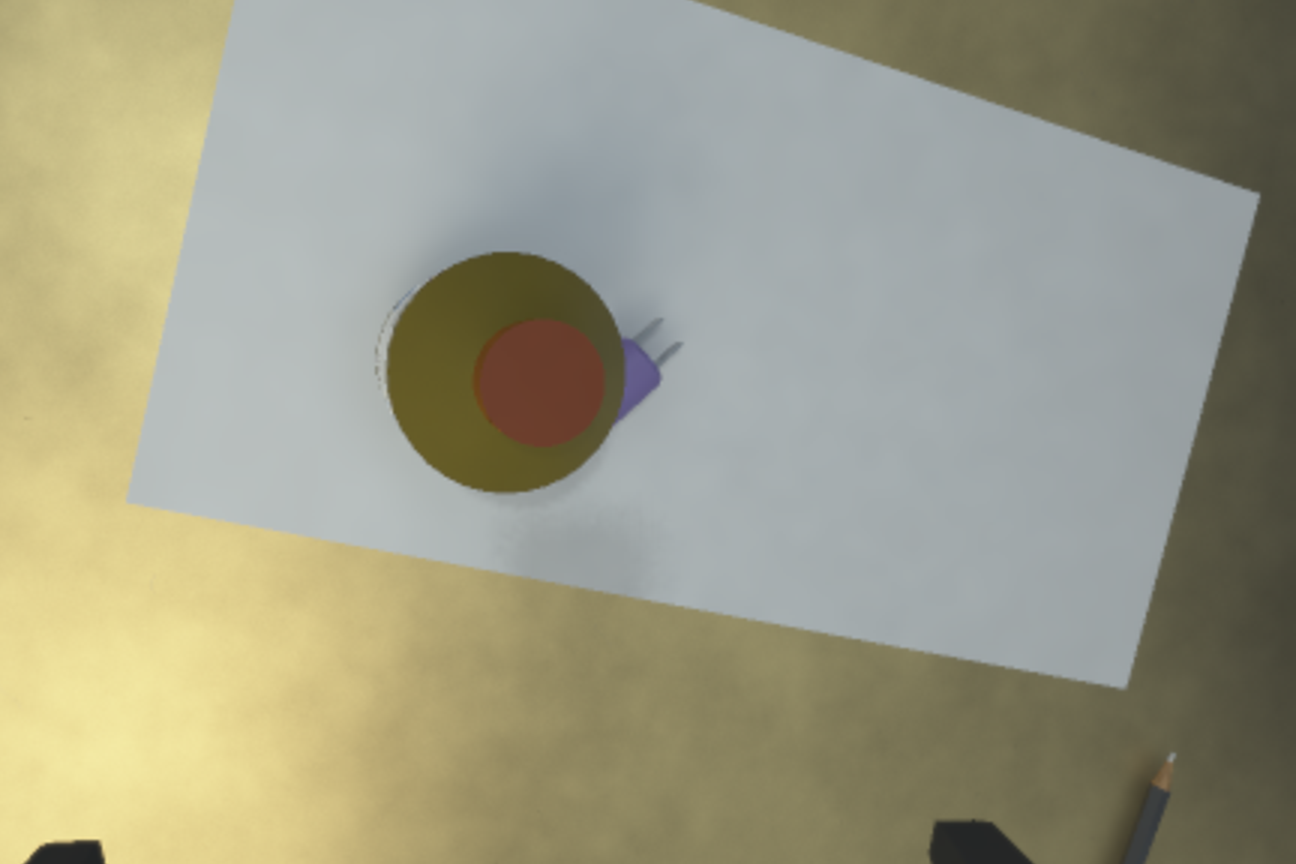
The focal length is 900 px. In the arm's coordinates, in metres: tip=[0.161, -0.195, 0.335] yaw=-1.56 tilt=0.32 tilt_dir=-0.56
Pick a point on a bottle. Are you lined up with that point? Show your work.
Bottle: at (514, 370)
Going straight down, the gripper lands at: (392, 464)
Error right in the picture: about 0.021 m
Error up in the picture: about 0.044 m
Picture right, in the arm's axes = (cos(yaw), sin(yaw)) = (cos(-1.56), sin(-1.56)) = (0.011, -1.000)
Picture up, in the arm's axes = (-sin(yaw), cos(yaw)) = (1.000, 0.011)
Move = error right * picture right + error up * picture up = 0.021 * (0.011, -1.000) + 0.044 * (1.000, 0.011) = (0.044, -0.021) m
Target = tip + move = (0.161, -0.195) + (0.044, -0.021) = (0.205, -0.216) m
Length of the move = sqrt(0.044^2 + (-0.021)^2) = 0.049 m
Lined up (within 0.02 m)? 0.049 >= 0.02, so no
